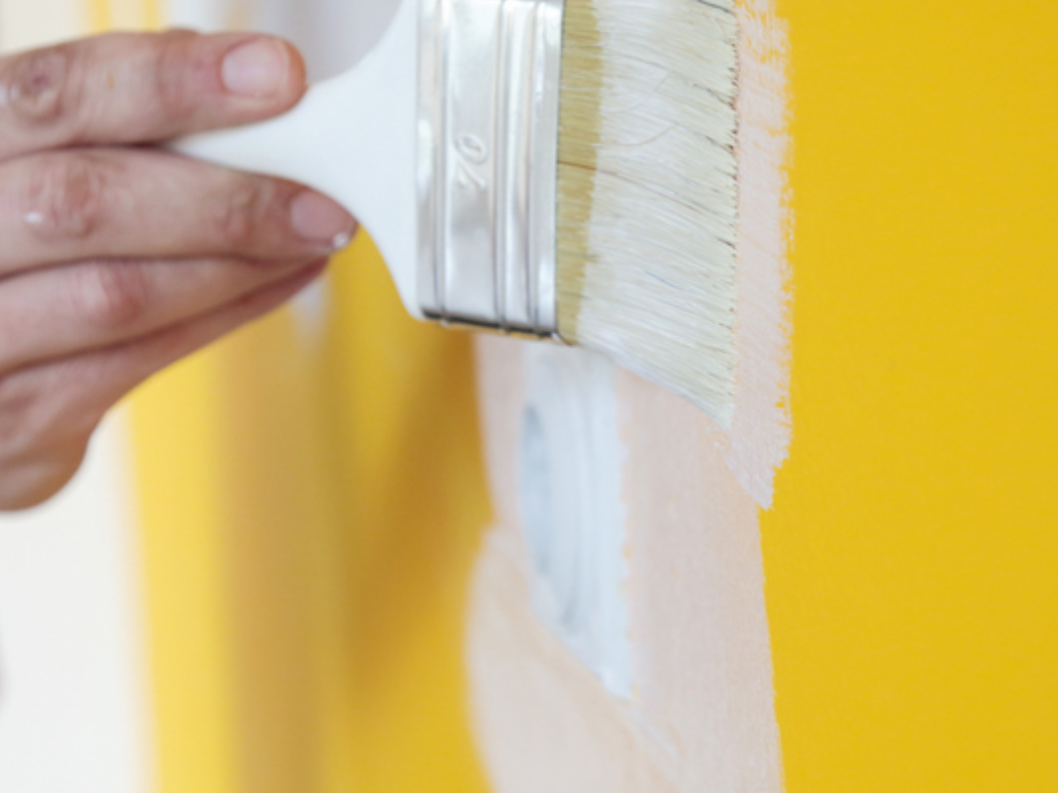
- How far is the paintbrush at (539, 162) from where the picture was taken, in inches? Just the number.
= 14
